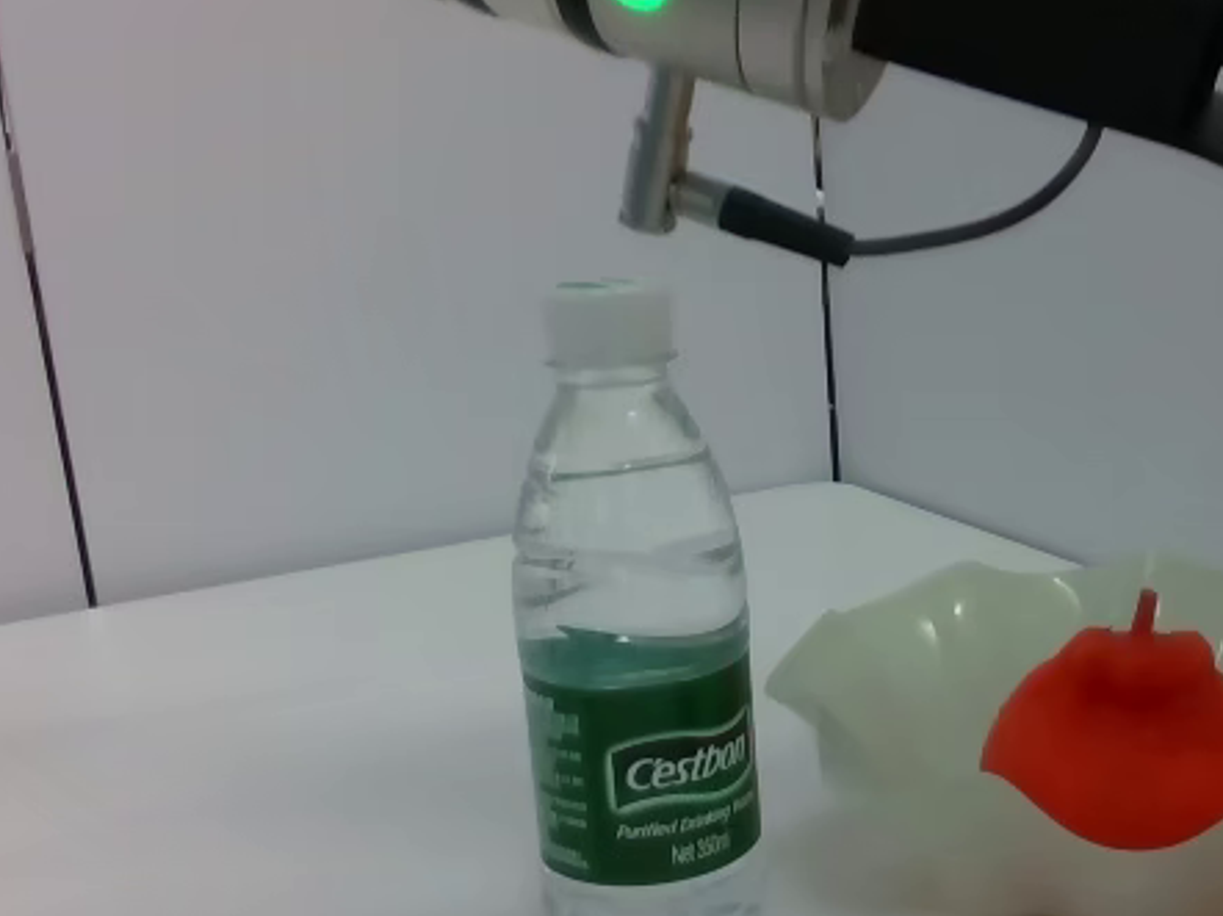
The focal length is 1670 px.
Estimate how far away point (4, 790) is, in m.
0.583
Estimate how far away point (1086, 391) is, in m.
0.753
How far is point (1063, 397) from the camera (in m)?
0.769
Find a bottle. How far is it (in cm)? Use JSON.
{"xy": [629, 546], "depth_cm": 40.8}
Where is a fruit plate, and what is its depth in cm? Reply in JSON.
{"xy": [897, 679], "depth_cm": 55.1}
